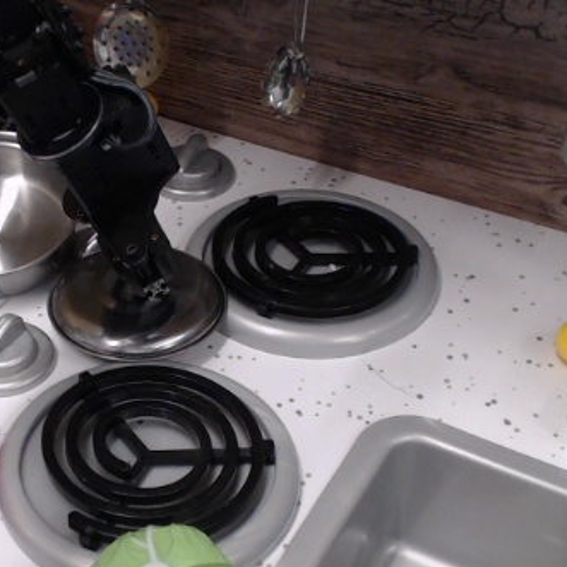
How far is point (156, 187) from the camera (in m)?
0.462
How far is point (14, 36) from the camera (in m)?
0.387
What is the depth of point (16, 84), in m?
0.409
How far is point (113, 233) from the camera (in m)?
0.459
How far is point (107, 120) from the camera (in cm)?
43.3
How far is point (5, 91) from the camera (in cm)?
41.1
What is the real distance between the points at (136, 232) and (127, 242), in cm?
0.6
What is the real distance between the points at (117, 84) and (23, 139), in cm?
4.6
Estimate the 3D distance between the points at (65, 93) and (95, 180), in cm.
4.6
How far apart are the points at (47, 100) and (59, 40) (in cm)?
2.6
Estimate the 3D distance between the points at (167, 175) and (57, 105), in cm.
6.5
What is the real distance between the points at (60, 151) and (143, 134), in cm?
3.9
